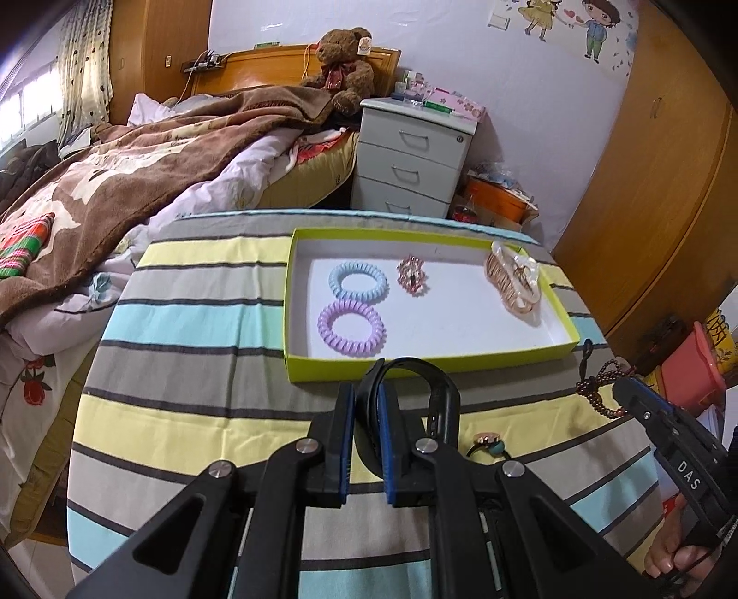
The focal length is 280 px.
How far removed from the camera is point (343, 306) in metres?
0.241

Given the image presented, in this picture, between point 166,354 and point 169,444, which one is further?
point 166,354

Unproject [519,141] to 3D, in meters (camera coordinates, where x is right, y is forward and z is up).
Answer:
(0.725, 0.998, 0.824)

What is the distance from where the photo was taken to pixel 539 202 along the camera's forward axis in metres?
1.153

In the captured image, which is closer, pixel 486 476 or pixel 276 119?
pixel 486 476

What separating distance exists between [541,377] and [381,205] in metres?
0.963

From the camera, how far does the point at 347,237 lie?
0.925ft

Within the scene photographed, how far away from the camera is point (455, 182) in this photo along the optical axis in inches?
34.77

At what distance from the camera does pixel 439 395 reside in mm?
137

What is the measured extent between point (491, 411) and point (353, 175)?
1020 mm

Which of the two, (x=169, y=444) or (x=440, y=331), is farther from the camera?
(x=440, y=331)

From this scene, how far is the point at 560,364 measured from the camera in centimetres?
24.5

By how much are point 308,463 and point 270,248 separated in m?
0.263

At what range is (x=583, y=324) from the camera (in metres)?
0.294

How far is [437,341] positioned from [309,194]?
759 millimetres

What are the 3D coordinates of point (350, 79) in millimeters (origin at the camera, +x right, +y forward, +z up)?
(-54, 796, 903)

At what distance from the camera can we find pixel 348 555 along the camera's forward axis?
0.414ft

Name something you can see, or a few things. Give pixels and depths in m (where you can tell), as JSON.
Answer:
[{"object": "pink sparkly clip", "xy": [412, 275], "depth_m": 0.287}, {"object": "white nightstand", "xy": [411, 161], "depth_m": 0.883}, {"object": "brown blanket", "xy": [139, 161]}, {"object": "black wristband", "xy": [438, 406], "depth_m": 0.134}, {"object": "lime-edged white tray", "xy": [431, 326], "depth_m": 0.249}, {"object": "purple coil hair tie", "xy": [351, 327]}]
